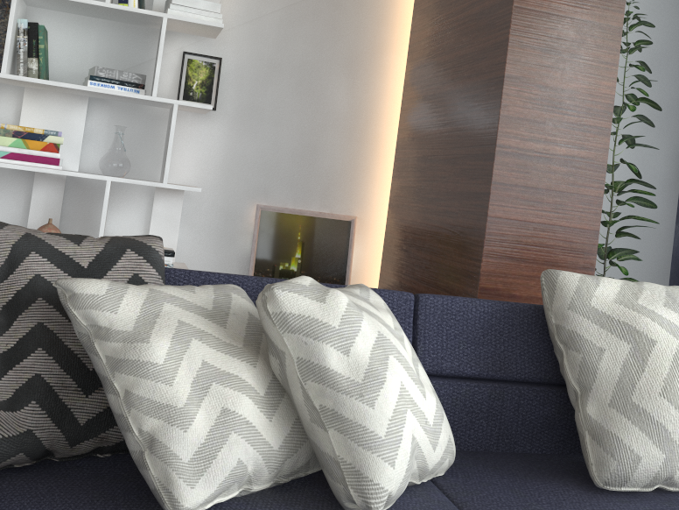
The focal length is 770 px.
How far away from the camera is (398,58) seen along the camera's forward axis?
12.4 ft

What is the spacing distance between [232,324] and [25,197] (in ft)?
7.92

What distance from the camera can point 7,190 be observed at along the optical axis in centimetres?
337

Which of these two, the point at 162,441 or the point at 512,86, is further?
the point at 512,86

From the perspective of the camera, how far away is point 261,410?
1.24m

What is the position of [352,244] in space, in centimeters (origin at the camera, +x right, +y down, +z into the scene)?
(6, -6, 380)

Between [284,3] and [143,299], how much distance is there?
105 inches

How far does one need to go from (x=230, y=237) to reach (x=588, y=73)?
177cm

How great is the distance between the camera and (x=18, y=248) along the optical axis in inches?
49.3

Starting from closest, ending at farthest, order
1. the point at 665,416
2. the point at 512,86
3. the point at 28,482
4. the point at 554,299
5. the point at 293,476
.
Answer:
the point at 28,482
the point at 293,476
the point at 665,416
the point at 554,299
the point at 512,86

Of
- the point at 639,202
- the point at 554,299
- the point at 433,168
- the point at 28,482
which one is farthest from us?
the point at 639,202

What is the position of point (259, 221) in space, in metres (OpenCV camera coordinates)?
(-0.38, -0.16, 3.68)

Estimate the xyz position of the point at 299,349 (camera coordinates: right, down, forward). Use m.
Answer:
(-0.06, 0.15, 1.26)

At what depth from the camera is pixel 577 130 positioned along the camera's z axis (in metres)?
2.80

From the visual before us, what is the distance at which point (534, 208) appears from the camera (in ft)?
9.13

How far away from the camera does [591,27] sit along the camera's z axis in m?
2.77

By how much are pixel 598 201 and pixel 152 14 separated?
76.5 inches

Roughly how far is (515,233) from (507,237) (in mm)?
32

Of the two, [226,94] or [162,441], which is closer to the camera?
[162,441]

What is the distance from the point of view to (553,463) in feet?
5.42

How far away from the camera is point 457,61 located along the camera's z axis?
3100mm

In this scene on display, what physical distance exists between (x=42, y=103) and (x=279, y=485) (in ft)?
8.51

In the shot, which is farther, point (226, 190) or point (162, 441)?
point (226, 190)
